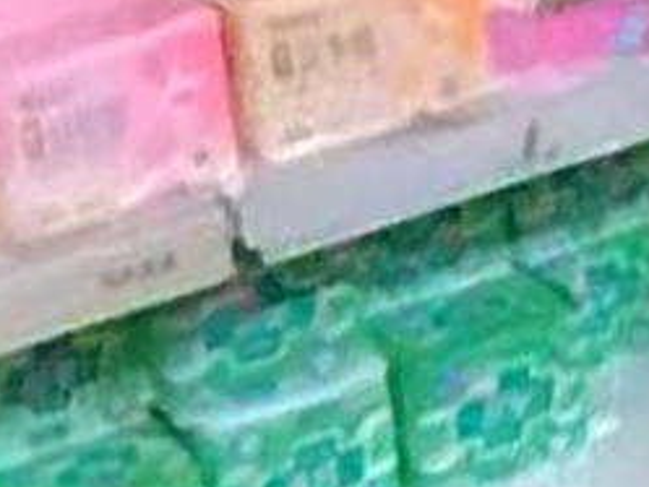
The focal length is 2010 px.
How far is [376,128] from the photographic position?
1136 mm

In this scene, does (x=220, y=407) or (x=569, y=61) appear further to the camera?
(x=220, y=407)

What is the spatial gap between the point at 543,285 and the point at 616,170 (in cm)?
9.7

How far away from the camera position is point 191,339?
1295mm

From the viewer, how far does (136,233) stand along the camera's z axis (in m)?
1.058

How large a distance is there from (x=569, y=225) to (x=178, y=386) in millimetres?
326

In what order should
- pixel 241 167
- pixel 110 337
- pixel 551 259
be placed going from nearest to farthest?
pixel 241 167
pixel 110 337
pixel 551 259

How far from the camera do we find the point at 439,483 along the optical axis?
140.3 centimetres

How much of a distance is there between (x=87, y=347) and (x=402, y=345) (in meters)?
0.218

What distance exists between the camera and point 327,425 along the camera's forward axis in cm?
134.0

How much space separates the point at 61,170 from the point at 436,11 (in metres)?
0.232

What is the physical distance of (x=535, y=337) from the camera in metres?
1.411

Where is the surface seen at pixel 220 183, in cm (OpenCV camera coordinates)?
(-5.7, -3.3, 108.8)

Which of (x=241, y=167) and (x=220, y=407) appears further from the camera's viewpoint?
(x=220, y=407)

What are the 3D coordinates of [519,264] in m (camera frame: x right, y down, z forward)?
(0.139, 0.015, 1.441)

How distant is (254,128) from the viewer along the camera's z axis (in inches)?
43.10

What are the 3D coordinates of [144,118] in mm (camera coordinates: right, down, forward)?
(-95, -66, 1062)

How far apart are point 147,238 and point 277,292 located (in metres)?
0.249

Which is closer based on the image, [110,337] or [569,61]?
[569,61]

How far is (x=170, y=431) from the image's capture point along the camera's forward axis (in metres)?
1.313

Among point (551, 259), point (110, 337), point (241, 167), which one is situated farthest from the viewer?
point (551, 259)

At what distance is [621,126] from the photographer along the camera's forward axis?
3.834ft
